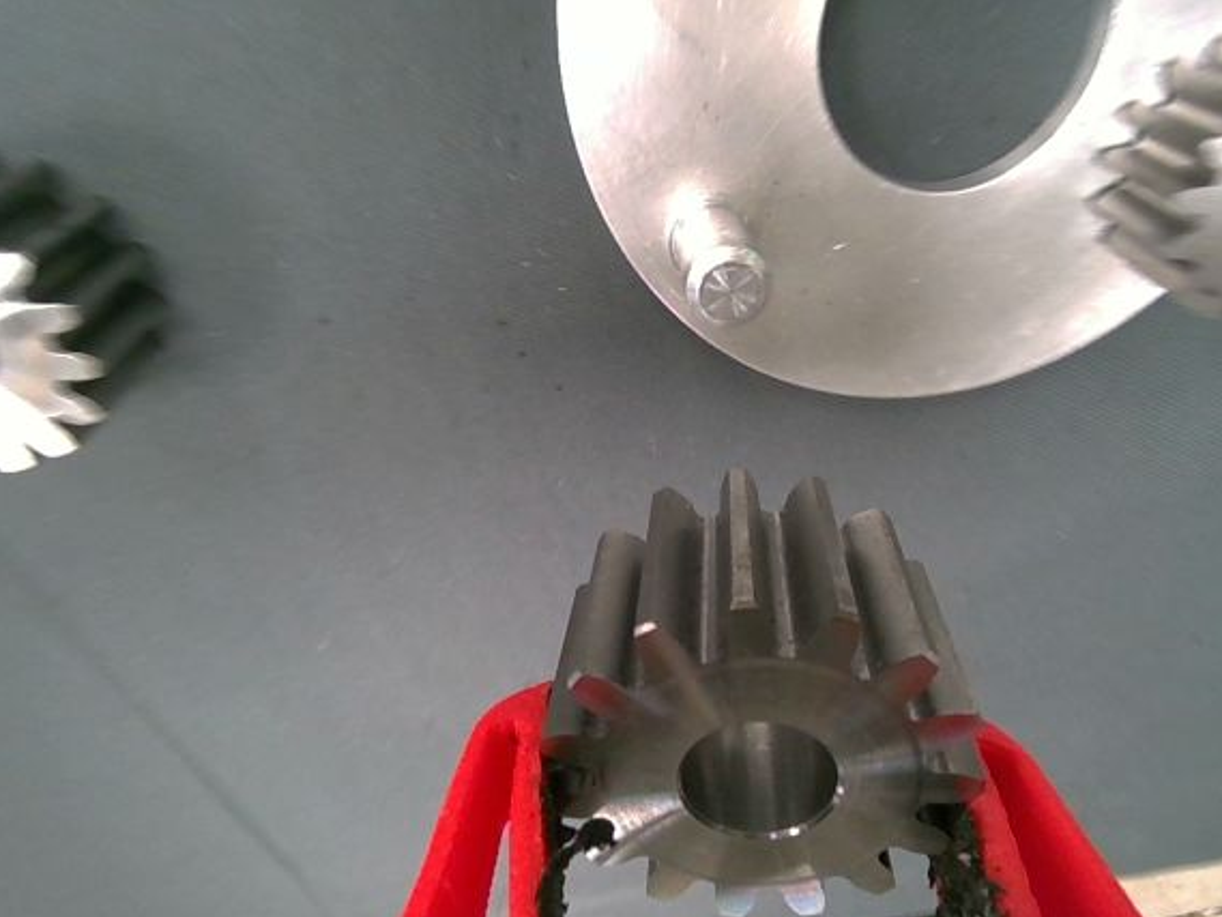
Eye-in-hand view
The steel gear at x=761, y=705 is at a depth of 7.6 centimeters.
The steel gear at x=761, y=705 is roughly 4.0 centimeters across.
